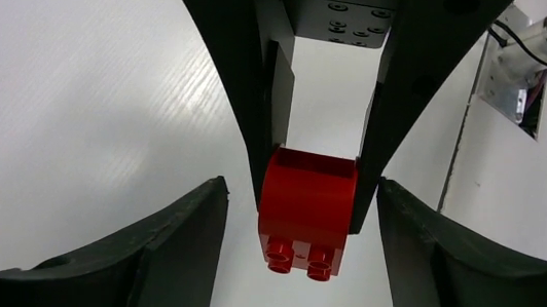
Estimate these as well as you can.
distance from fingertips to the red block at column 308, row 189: 0.8 centimetres
